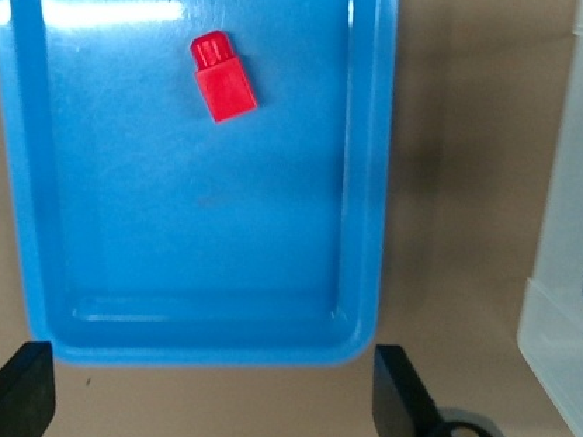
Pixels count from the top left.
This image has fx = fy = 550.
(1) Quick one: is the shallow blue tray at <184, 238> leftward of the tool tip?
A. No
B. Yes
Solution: B.
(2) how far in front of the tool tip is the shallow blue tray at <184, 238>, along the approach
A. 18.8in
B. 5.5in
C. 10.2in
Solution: C.
